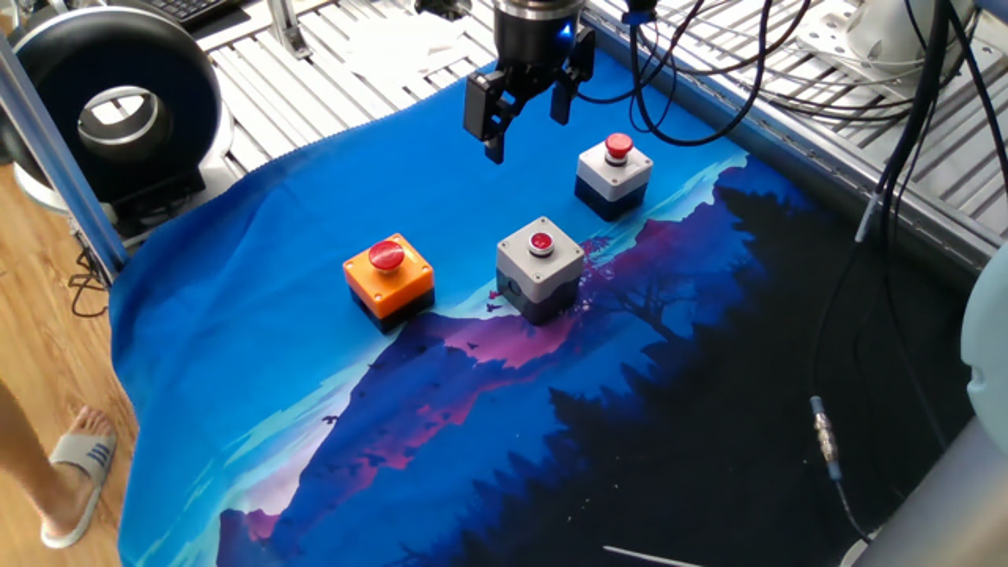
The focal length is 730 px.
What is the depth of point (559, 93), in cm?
73.9
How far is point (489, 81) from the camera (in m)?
0.632
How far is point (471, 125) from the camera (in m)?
0.674
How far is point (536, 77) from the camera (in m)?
0.661
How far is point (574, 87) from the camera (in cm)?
72.3
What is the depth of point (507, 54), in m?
0.636
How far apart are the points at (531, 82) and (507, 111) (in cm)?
3.3
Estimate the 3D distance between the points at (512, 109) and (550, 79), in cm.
5.3
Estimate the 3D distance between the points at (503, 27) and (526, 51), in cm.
2.8
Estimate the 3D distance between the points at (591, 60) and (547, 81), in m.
0.058
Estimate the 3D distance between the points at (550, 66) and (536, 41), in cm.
5.7
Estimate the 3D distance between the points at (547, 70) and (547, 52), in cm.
5.2
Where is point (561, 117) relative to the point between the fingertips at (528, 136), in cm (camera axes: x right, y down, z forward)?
3.5, -2.2, 1.3
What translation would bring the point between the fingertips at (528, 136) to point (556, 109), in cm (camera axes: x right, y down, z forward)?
3.0, -3.0, 1.2
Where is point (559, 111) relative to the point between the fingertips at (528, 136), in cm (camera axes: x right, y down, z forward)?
3.3, -2.8, 0.9
